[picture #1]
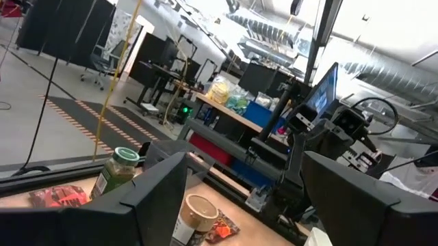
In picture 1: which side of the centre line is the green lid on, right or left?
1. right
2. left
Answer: 2
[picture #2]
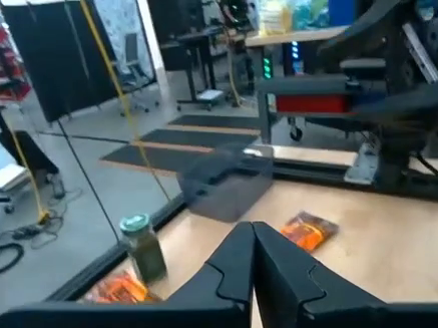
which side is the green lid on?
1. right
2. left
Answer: 2
